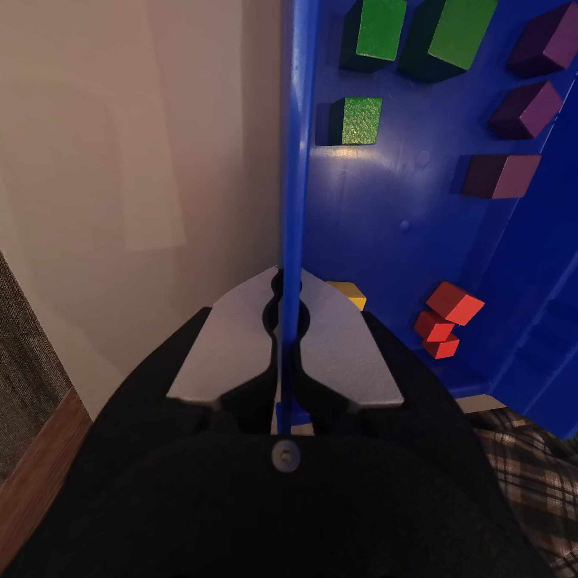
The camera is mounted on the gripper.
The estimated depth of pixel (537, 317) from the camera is 18.1 cm.
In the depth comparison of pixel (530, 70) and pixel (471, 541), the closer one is pixel (471, 541).
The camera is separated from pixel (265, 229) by 16.3 cm.
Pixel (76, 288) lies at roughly 16.1 cm from the camera.
